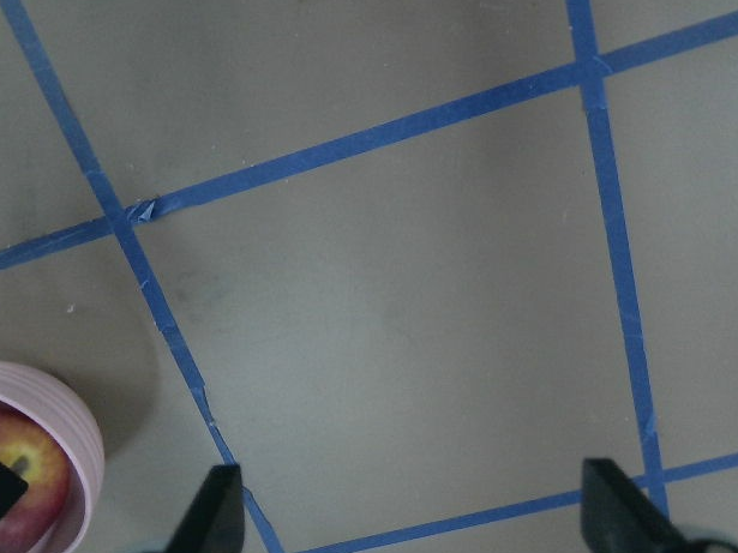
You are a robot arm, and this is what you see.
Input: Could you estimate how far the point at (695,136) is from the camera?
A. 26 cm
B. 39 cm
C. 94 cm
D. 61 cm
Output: A
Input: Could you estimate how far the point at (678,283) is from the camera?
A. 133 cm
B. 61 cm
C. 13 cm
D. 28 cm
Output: D
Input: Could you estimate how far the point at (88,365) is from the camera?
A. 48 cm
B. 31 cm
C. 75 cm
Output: B
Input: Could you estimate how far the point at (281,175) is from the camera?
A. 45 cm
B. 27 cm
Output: B
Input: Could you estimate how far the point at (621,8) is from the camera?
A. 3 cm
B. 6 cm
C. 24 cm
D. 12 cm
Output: C
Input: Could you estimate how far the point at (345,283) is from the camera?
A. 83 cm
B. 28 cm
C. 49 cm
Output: B
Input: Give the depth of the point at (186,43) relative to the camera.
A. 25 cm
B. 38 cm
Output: A
